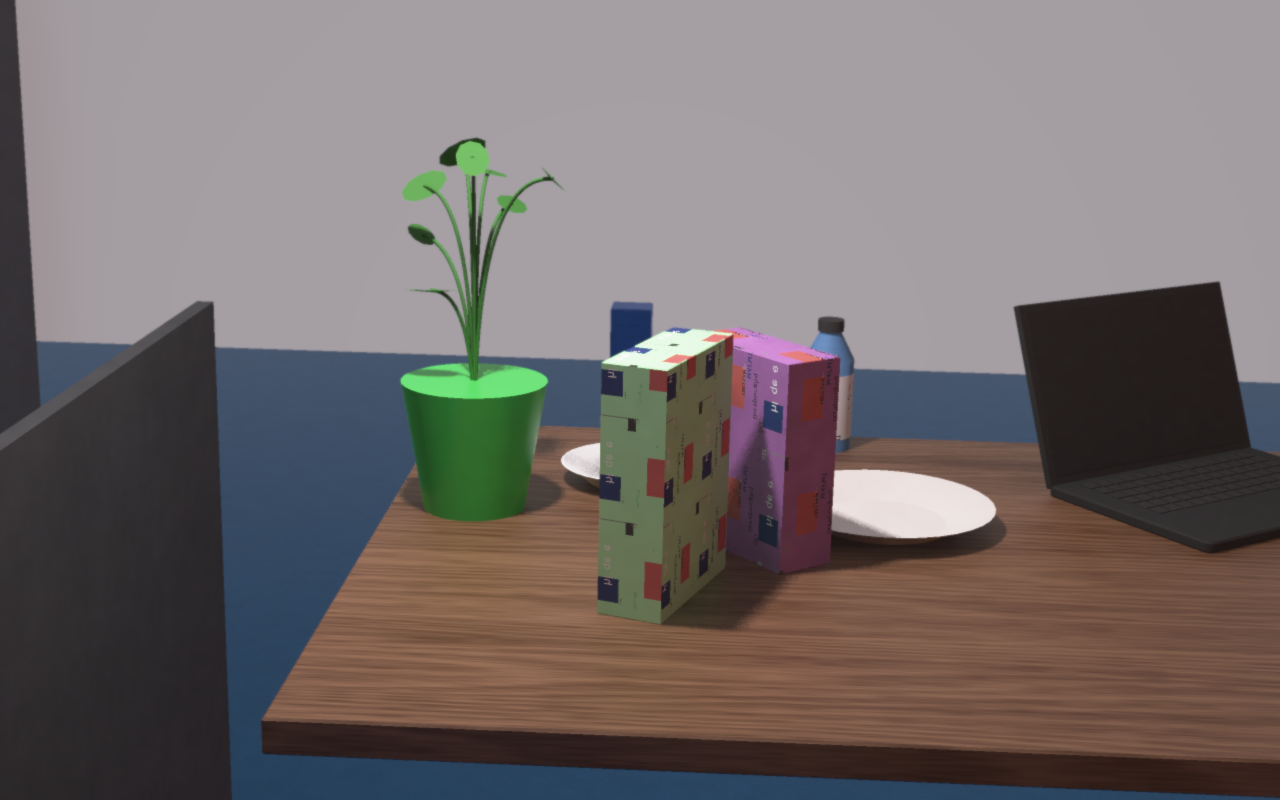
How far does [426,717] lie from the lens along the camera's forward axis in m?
1.333

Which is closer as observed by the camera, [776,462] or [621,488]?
[621,488]

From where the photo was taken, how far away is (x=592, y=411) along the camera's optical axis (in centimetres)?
586.1

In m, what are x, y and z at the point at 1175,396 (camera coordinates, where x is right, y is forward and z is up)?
(0.605, 2.018, 0.004)

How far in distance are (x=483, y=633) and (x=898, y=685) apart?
13.66 inches

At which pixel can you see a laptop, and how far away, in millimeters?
(1148, 415), 1992 millimeters

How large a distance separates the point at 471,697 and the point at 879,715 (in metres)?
0.311

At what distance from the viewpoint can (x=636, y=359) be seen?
1.502 metres

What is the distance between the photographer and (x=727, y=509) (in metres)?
1.702

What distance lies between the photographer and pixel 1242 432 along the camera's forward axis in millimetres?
2067

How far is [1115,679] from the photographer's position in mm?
1432

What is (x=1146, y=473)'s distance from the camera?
76.92 inches

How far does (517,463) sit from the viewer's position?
5.833 feet

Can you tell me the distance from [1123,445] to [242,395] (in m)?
4.402

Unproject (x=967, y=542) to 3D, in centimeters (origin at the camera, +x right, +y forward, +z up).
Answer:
(32.1, 175.4, -14.0)

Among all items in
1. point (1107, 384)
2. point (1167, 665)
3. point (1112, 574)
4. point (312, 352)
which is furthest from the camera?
point (312, 352)

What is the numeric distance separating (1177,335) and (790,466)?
638 millimetres

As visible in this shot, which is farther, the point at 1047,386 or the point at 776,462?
the point at 1047,386
